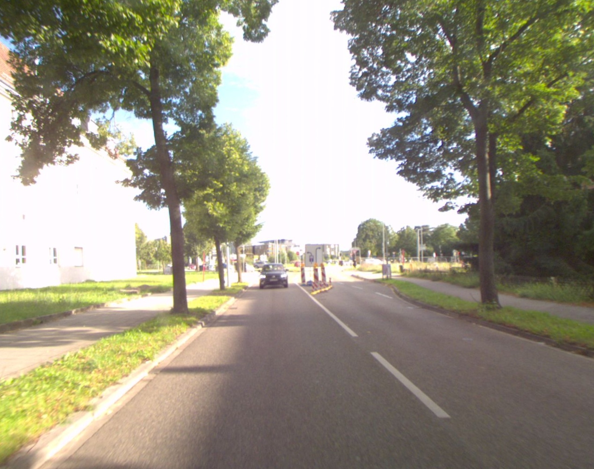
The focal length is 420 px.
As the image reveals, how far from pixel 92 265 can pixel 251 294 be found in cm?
1802

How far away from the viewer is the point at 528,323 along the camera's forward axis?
10361 mm

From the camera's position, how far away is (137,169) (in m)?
12.6

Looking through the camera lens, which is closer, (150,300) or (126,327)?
(126,327)

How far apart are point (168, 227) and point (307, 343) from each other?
5.34 meters

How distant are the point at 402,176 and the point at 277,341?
235 inches

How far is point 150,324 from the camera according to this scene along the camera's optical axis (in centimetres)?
1101

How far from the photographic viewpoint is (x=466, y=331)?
10.9m

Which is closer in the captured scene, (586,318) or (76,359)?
(76,359)

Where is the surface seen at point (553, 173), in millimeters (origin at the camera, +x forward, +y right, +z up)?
(21310, 11896, 2776)

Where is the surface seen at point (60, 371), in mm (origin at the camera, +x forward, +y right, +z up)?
(5999, -3600, -2073)

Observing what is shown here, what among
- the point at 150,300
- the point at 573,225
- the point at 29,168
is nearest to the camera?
the point at 29,168

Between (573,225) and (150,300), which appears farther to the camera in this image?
(573,225)

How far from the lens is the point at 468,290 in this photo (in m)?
21.4

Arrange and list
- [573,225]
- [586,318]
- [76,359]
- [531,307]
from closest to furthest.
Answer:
1. [76,359]
2. [586,318]
3. [531,307]
4. [573,225]

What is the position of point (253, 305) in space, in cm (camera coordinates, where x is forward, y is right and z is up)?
(1696, -186, -291)

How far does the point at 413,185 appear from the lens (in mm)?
13677

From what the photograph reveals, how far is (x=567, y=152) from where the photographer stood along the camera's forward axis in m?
24.5

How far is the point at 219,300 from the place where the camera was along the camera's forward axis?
17.4 meters

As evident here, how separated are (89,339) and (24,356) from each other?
171cm

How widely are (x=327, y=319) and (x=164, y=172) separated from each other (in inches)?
249

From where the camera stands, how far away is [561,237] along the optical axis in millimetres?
22455

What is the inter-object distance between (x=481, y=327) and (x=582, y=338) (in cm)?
230
